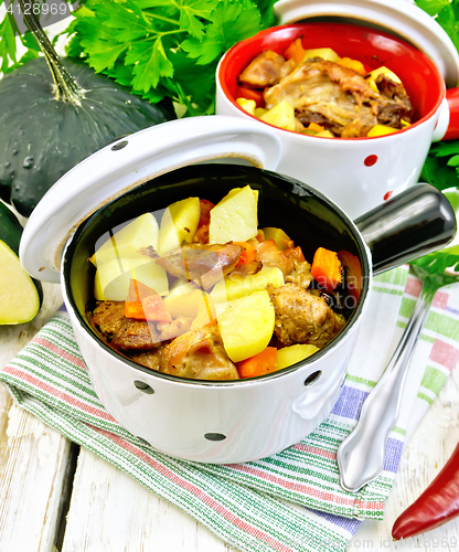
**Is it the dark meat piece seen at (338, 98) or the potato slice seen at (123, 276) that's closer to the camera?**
The potato slice.

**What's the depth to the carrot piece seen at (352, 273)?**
Roughly 33.7 centimetres.

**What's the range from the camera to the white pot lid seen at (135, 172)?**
Roughly 30.9 centimetres.

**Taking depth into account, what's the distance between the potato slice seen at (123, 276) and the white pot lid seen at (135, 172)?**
Roughly 5.4 centimetres.

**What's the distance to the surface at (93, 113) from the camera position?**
Roughly 45.1 centimetres.

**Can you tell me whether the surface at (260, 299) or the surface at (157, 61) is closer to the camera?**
The surface at (260, 299).

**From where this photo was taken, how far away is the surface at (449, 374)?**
Roughly 38.9 centimetres.

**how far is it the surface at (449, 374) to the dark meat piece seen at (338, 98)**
Roughly 16.7 centimetres.

